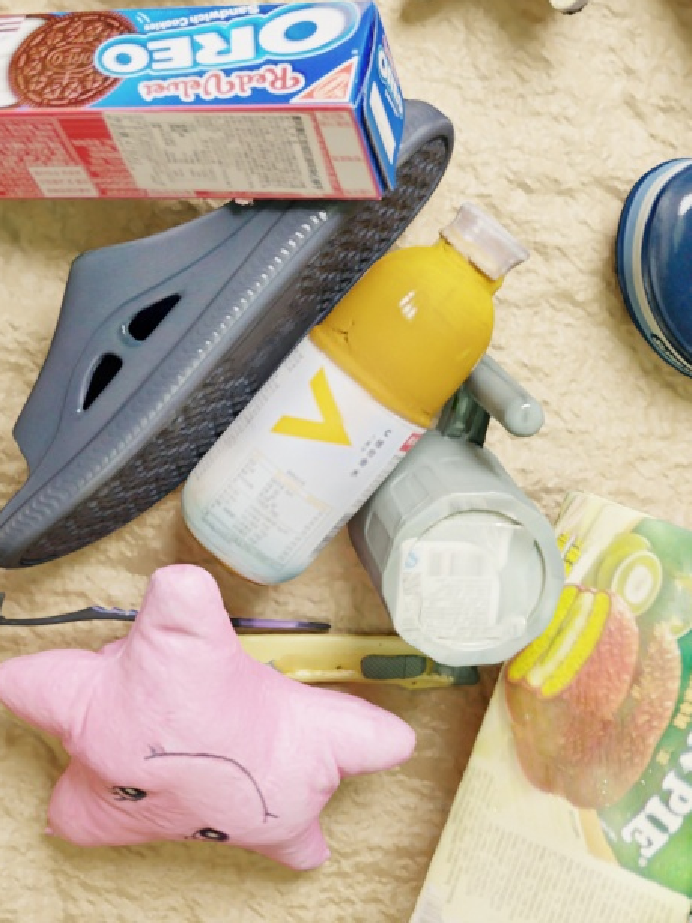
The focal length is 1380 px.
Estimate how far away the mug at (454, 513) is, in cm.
62.0
